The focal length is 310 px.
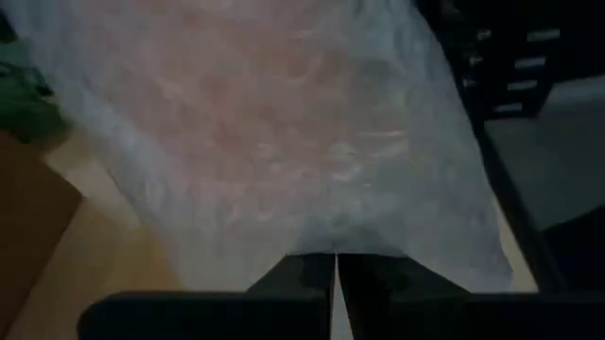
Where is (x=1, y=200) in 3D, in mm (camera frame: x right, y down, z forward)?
(-272, 25, 272)

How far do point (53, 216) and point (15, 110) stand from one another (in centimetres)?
19.7

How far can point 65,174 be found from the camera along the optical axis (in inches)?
15.53

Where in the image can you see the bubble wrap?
(337, 247)

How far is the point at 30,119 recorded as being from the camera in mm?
421

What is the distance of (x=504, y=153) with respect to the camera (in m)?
0.321

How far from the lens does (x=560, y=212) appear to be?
10.61 inches

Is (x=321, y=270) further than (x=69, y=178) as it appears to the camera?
No

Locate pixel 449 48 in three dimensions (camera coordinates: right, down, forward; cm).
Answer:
(20.7, -17.8, 43.5)

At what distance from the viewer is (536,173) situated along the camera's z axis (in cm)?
30.1

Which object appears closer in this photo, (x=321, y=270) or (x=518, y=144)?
(x=321, y=270)

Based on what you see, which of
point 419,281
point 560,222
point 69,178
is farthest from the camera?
point 69,178

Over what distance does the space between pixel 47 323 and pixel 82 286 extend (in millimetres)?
36

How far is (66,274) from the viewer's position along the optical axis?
298 mm

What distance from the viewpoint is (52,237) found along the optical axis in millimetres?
315

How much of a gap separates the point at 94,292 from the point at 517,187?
412 millimetres

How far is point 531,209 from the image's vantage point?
0.275 meters

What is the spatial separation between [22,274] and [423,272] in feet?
1.210
